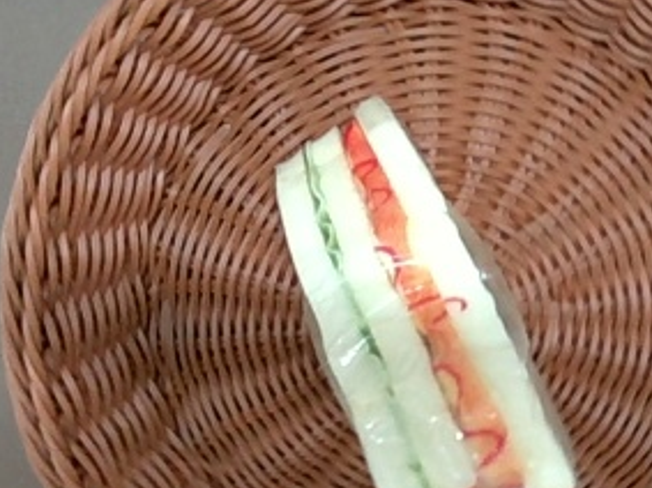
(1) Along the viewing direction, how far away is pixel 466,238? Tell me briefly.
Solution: It's 10.4 inches away.
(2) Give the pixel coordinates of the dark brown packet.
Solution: I can't find the dark brown packet in this picture.
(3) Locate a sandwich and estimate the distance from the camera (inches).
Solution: 422,351, 9.4 inches
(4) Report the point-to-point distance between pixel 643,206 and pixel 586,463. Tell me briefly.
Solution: ~3.9 inches
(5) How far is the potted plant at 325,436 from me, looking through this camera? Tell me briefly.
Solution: I don't see the potted plant anywhere in the frame.
